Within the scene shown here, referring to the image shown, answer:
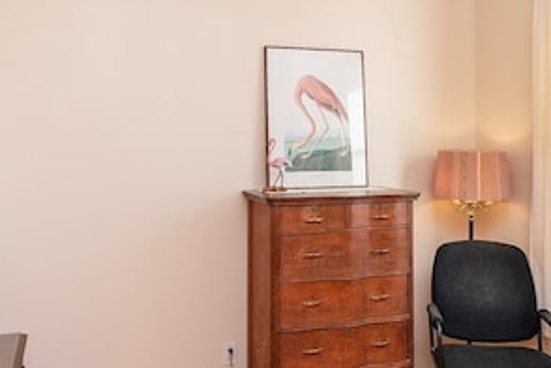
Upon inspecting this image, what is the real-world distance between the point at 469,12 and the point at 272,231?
200cm

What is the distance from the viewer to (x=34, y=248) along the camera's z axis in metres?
3.26

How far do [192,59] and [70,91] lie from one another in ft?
2.10

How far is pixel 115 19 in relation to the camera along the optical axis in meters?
3.28

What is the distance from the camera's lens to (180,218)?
344 centimetres

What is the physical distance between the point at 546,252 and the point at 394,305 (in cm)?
85

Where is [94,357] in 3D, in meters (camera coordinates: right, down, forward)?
(-0.91, 0.87, 3.38)

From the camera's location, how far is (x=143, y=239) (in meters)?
3.40

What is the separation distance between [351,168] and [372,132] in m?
0.27

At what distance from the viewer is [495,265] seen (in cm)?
340

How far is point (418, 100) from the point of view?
3815 mm

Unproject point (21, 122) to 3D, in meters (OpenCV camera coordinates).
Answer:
(-1.24, -0.31, 3.20)

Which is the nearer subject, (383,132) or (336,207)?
(336,207)

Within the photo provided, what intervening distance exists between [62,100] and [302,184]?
134 centimetres

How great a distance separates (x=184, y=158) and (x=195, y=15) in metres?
0.78

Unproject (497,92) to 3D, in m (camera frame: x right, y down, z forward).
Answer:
(1.36, -0.55, 3.67)

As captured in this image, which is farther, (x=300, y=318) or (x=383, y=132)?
(x=383, y=132)

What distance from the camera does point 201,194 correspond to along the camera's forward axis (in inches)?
136

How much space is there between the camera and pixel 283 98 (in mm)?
3524

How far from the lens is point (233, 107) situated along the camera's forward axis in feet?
11.4
